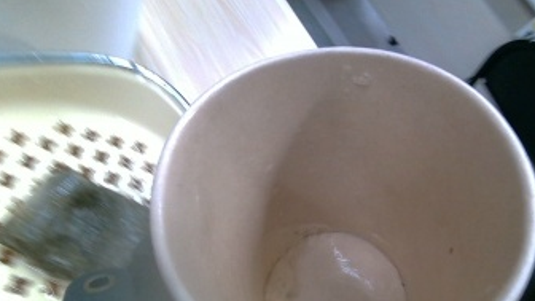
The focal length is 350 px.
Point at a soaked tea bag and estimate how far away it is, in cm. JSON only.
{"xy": [75, 230], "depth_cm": 13.8}
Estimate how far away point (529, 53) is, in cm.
73.0
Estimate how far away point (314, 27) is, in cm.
169.3
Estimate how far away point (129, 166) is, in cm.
17.0
